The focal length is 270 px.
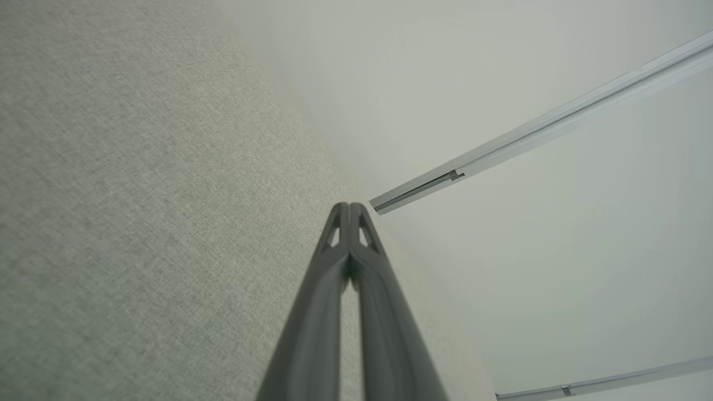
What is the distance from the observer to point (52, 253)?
0.370 feet

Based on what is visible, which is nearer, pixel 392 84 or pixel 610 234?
pixel 392 84

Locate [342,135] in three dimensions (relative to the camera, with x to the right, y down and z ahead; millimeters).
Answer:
(-38, -146, 716)

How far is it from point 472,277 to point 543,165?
1.328 ft

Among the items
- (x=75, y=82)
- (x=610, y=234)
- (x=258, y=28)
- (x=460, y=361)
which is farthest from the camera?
(x=610, y=234)

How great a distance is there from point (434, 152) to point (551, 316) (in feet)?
2.353

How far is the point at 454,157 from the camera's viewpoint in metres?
0.703

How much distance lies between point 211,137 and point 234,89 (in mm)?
87

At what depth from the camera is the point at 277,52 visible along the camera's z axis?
2.124ft

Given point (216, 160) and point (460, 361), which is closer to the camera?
point (216, 160)

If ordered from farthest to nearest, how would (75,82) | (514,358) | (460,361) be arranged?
(514,358) > (460,361) > (75,82)

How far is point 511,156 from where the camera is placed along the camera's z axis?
68.4cm

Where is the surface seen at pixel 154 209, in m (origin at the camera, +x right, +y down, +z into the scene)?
(-0.118, 0.011, 0.157)

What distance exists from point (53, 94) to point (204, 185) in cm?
9.2

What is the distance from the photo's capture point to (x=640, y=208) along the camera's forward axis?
2.240 ft

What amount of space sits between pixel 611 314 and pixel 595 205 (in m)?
0.445

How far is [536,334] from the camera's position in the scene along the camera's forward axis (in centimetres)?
94.6

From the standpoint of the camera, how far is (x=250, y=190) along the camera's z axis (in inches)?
8.89

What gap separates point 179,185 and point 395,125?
1.885 ft

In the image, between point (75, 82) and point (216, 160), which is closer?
point (75, 82)

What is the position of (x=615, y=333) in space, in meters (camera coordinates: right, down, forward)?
(0.878, 0.488, 0.890)

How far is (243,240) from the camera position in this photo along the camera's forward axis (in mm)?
197

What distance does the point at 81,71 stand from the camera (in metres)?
0.157
